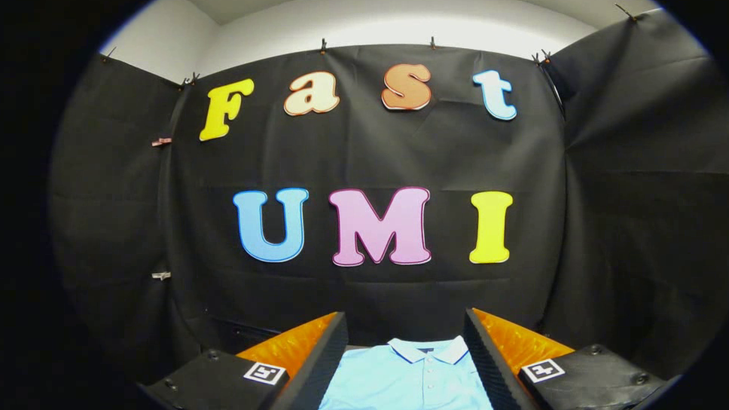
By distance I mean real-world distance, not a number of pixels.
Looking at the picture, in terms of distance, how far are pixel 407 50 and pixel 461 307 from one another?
1.249 meters

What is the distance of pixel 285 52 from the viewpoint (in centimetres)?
94.9

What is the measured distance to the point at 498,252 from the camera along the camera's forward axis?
0.776 metres

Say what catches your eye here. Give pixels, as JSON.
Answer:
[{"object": "light blue polo shirt", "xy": [407, 390]}]

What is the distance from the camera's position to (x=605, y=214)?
500 millimetres

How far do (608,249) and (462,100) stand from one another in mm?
853

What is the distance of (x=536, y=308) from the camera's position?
2.363 ft

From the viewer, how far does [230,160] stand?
94.3 centimetres

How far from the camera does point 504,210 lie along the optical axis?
783 millimetres

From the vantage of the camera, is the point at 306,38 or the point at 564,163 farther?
the point at 306,38

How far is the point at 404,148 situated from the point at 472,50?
68.8 centimetres

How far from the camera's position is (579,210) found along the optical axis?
0.642 m

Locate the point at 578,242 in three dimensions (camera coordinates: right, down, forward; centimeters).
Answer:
(77.9, 16.8, 62.8)

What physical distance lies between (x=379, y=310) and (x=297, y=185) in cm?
61.2

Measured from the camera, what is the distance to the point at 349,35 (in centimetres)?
90.9

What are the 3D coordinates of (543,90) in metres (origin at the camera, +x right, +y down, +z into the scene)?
(0.772, -0.603, 0.745)
